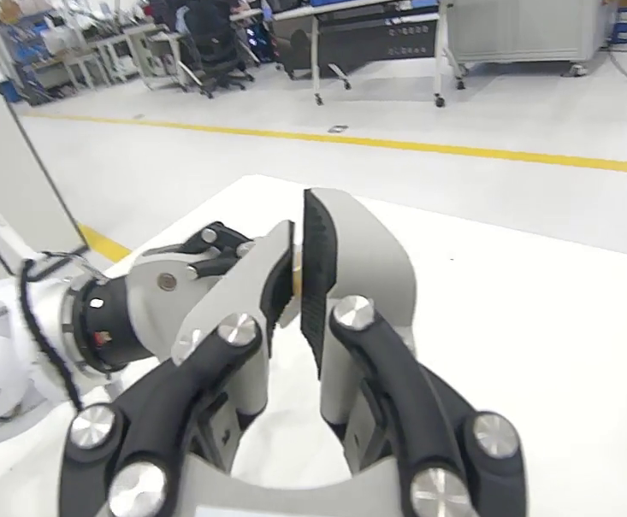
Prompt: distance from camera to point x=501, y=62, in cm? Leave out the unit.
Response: 299.4

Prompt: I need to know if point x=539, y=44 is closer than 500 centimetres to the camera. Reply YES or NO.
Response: YES

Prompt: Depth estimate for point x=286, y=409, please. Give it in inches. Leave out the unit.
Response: 14.4

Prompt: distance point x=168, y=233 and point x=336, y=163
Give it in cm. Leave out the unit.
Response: 177.9

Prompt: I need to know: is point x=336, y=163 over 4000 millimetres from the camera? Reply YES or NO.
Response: NO

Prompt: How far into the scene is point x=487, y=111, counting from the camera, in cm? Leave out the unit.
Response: 237.2

